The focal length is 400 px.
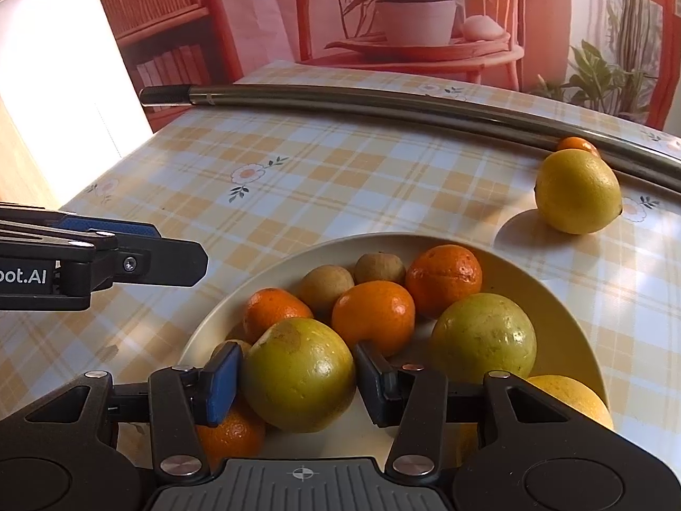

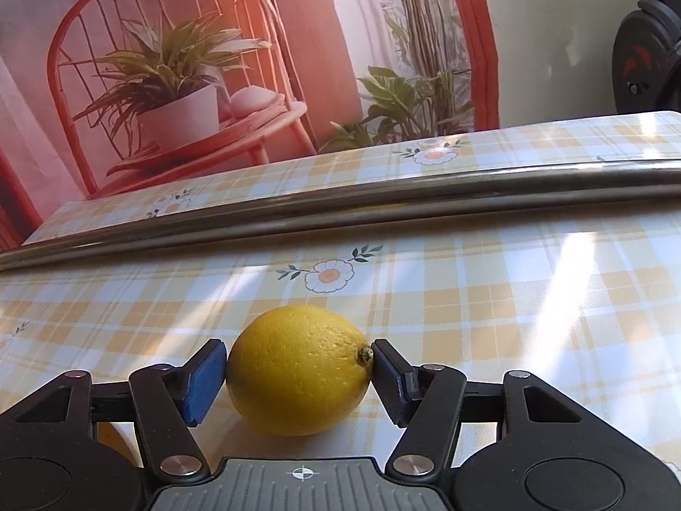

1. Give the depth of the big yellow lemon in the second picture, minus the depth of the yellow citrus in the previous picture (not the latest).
-2.7 in
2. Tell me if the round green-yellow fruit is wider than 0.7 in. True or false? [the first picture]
True
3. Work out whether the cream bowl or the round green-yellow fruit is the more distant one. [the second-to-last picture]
The cream bowl
